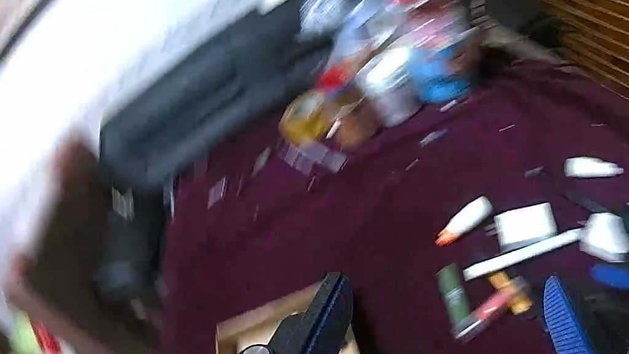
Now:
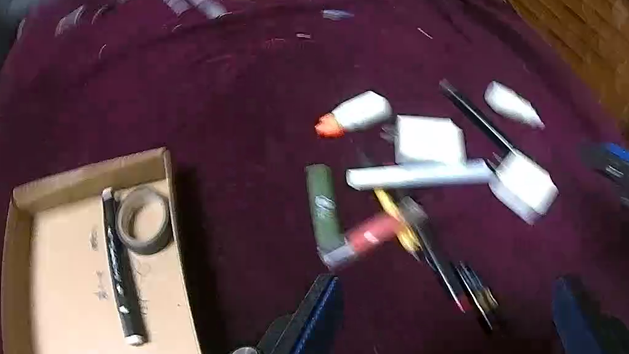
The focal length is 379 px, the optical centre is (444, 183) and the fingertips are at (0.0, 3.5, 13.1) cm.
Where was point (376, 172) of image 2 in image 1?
[488, 262]
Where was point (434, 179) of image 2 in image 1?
[533, 253]
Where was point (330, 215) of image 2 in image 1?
[461, 300]
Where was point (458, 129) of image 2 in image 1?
[547, 207]
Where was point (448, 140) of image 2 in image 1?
[537, 221]
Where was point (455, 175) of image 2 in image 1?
[550, 245]
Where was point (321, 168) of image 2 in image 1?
[448, 268]
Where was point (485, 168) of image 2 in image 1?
[573, 231]
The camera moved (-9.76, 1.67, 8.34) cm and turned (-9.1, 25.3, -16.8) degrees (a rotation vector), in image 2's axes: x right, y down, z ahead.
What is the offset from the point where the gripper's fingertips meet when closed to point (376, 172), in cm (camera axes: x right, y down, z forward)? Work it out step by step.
Match in image 1: (488, 262)
Lens distortion: small
Corrected for the turn = (488, 262) rotated by (9.1, -25.3, 16.8) degrees = (302, 188)
Parallax in x = 302 - 376 = -74 px
Pixels from centre = 302 - 444 = -142 px
Depth = (focal length * move right - pixels from centre * move ahead) / parallax = (379 * (-9.76) - (-142) * 8.34) / (-74) = (-3699.04 - (-1184.28)) / (-74) = -2514.76 / (-74) = 34.0 cm
Right of the camera = (x - centre x) * depth / focal length = (376 - 444) * 34.0 / 379 = -6.1 cm
Down from the camera = (y - centre y) * depth / focal length = (172 - 183) * 34.0 / 379 = -1.0 cm
Offset = (right, down, depth) - fingertips = (-6.1, -1.0, 34.0) - (0.0, 3.5, 13.1) = (-6.1, -4.5, 20.9) cm
Would closing now pinch that exact spot? no
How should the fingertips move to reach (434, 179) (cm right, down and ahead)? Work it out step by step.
Match in image 1: (533, 253)
Lens distortion: small
Corrected for the turn = (533, 253) rotated by (9.1, -25.3, 16.8) degrees = (350, 190)
Parallax in x = 350 - 434 = -84 px
Pixels from centre = 350 - 444 = -94 px
Depth = (focal length * move right - pixels from centre * move ahead) / parallax = (379 * (-9.76) - (-94) * 8.34) / (-84) = (-3699.04 - (-783.96)) / (-84) = -2915.08 / (-84) = 34.7 cm
Right of the camera = (x - centre x) * depth / focal length = (434 - 444) * 34.7 / 379 = -0.9 cm
Down from the camera = (y - centre y) * depth / focal length = (179 - 183) * 34.7 / 379 = -0.4 cm
Offset = (right, down, depth) - fingertips = (-0.9, -0.4, 34.7) - (0.0, 3.5, 13.1) = (-0.9, -3.9, 21.6) cm
Would closing now pinch that exact spot? no
